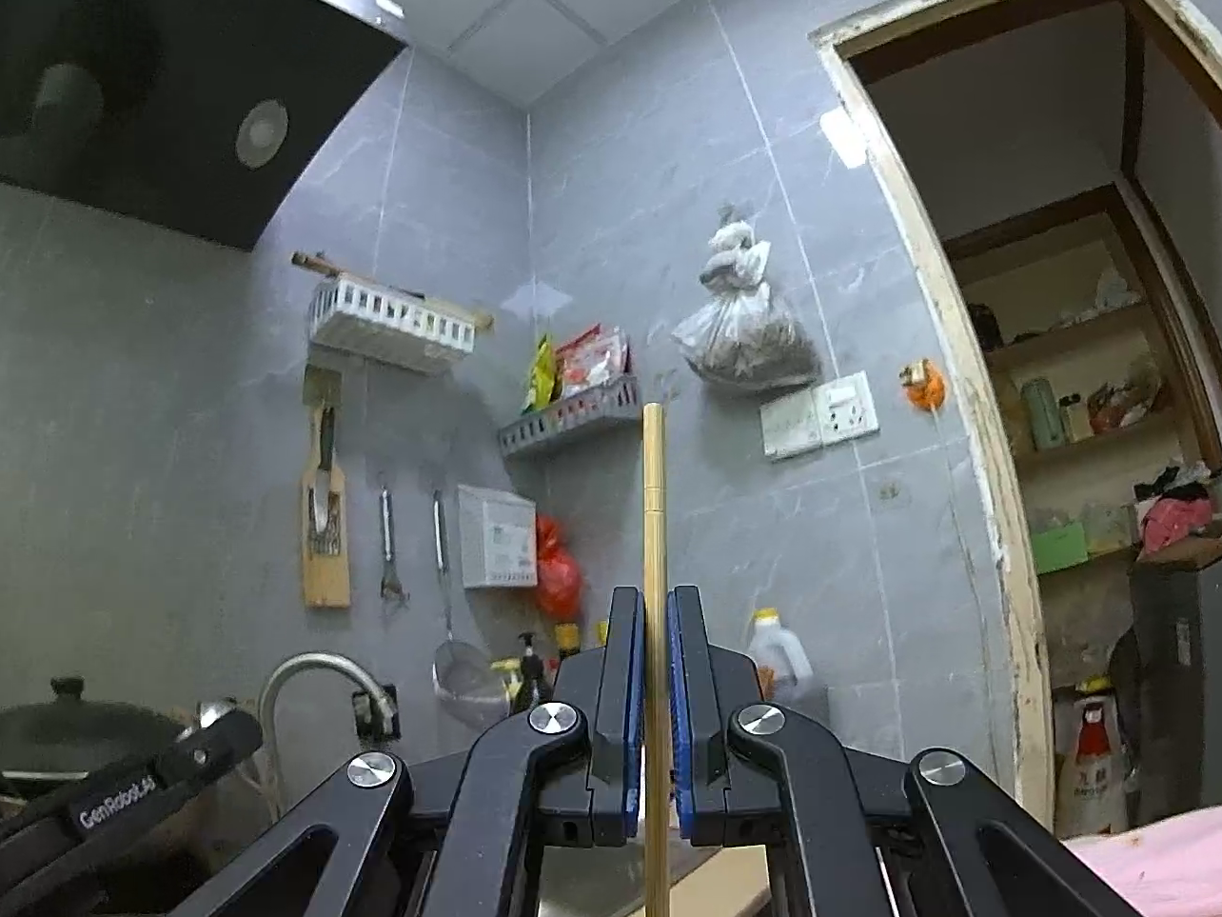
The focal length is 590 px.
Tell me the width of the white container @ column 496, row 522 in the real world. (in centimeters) 12.5 centimeters
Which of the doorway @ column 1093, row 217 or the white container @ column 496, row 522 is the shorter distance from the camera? the white container
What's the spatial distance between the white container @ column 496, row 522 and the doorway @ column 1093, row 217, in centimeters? 217.3 centimeters
